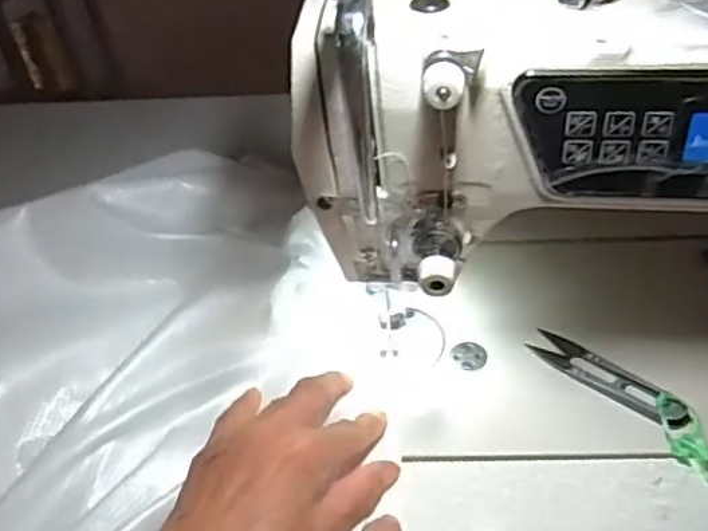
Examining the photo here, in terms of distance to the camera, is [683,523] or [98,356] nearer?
[683,523]

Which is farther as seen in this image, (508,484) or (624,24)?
(508,484)

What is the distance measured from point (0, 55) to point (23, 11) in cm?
37.0

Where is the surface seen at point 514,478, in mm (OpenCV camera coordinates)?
(85, 111, 391)

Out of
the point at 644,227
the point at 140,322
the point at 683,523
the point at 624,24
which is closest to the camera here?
the point at 624,24

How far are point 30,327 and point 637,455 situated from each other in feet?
1.103

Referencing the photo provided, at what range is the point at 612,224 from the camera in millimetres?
516

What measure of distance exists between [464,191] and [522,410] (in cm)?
15.1

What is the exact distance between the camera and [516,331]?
0.462 m

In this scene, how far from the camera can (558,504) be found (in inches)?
14.80

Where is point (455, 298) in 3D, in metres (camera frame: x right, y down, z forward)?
(0.066, 0.021, 0.482)

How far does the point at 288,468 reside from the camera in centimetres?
35.1

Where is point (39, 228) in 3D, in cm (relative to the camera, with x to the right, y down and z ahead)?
(-18.3, -2.2, 45.9)

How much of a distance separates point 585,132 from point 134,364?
0.270 m

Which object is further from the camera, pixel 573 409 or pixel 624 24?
pixel 573 409

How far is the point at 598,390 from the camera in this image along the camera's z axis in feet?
1.384

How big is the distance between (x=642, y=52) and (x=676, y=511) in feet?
0.742

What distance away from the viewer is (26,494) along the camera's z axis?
38.3cm

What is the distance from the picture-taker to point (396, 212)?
357 mm

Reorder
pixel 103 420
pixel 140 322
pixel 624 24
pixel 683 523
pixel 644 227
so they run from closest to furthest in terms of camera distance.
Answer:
1. pixel 624 24
2. pixel 683 523
3. pixel 103 420
4. pixel 140 322
5. pixel 644 227

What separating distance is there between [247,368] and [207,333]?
0.101ft

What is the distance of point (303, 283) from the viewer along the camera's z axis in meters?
0.478

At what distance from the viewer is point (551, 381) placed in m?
0.435
